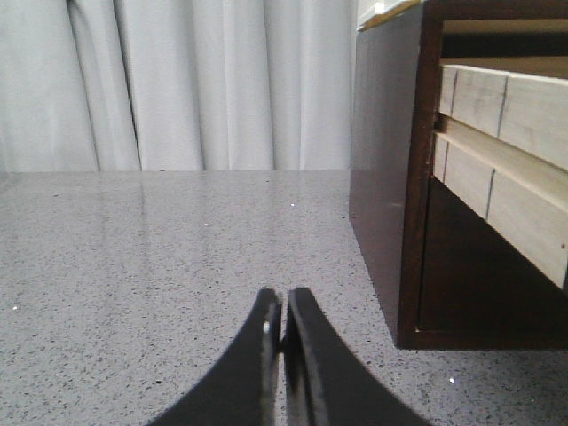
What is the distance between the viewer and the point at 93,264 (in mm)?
408

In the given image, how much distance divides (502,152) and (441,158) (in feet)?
0.213

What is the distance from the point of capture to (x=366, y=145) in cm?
39.7

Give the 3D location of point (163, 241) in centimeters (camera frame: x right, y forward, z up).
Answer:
(-12.6, 45.7, -4.9)

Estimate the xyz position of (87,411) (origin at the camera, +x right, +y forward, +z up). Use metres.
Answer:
(-0.106, 0.237, -0.116)

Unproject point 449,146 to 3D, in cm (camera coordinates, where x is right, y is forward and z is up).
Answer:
(8.5, 22.7, 2.5)

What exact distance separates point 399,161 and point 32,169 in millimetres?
691

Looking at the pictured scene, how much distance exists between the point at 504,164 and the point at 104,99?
0.677 m

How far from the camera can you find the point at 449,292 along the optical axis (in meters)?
0.269

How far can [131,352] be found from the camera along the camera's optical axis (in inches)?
11.19

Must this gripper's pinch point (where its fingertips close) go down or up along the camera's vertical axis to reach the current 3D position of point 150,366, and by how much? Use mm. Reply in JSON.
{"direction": "down", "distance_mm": 72}

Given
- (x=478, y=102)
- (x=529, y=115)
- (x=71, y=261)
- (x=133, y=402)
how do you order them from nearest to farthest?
(x=529, y=115) → (x=478, y=102) → (x=133, y=402) → (x=71, y=261)

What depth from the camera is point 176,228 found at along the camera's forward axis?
492mm

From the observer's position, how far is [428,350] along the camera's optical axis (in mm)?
283

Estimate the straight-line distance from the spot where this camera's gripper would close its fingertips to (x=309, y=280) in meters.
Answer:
0.260

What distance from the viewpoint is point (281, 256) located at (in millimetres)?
419

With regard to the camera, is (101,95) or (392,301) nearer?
(392,301)

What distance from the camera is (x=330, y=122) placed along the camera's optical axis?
727 millimetres

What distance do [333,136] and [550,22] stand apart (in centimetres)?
50.8

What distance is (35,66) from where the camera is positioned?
691 mm

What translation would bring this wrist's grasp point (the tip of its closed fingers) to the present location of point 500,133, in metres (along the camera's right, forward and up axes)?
(0.085, 0.058, 0.057)

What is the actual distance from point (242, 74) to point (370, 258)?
1.394 ft

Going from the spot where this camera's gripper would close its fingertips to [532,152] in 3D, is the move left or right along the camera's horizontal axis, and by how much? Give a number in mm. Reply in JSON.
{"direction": "right", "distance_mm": 85}

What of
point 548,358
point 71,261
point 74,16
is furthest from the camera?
point 74,16

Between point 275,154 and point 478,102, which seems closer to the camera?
point 478,102

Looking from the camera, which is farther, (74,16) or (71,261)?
(74,16)

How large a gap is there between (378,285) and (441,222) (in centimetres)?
9.9
